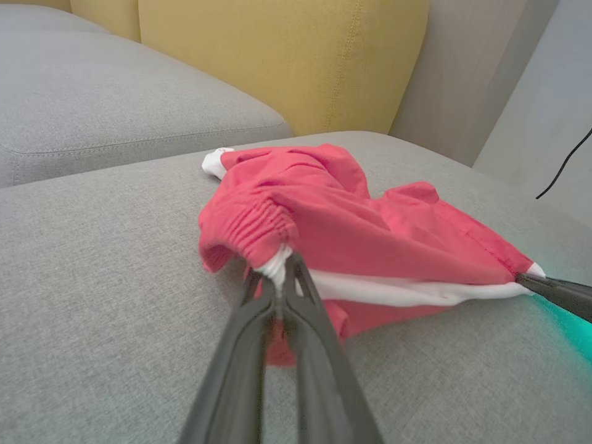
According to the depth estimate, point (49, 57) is sixty-seven centimetres from the camera.
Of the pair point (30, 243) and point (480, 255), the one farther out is point (480, 255).
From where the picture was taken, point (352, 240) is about thirteen centimetres away.
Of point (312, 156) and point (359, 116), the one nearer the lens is point (312, 156).
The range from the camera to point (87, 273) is eighteen centimetres.
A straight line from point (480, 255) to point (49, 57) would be ninety-four centimetres long.
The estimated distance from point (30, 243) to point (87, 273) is six centimetres.
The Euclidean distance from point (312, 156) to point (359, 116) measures fifty-nine centimetres.
